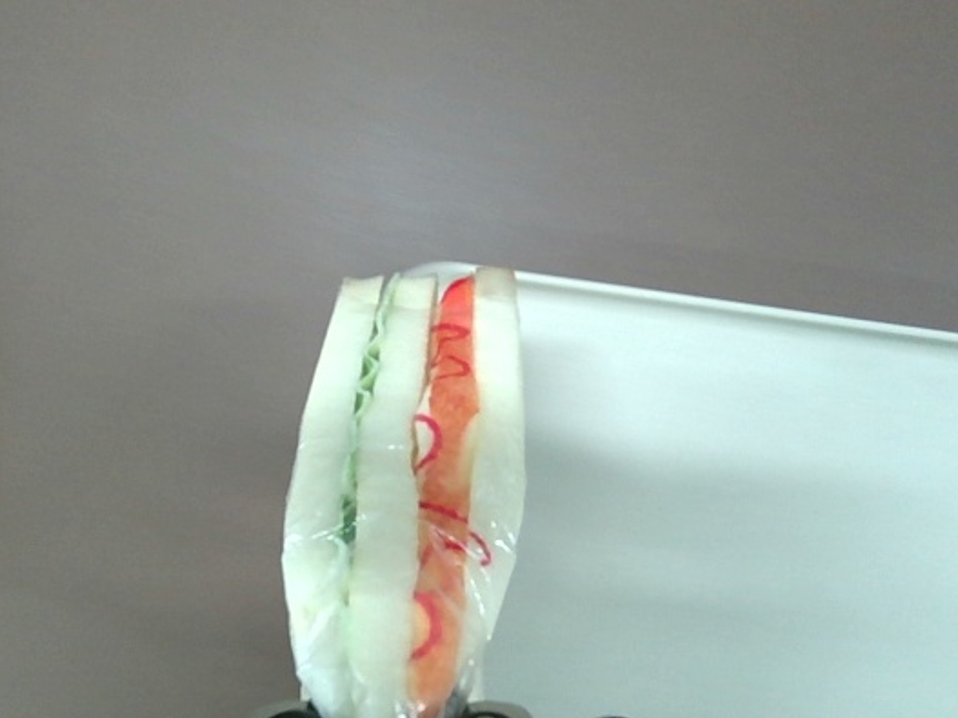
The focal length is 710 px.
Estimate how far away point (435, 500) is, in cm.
14.0
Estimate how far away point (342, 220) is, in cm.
28.3
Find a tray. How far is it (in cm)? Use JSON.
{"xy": [771, 546], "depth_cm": 29.1}
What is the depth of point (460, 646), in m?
0.125
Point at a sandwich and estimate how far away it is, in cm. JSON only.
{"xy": [408, 528], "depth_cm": 13.5}
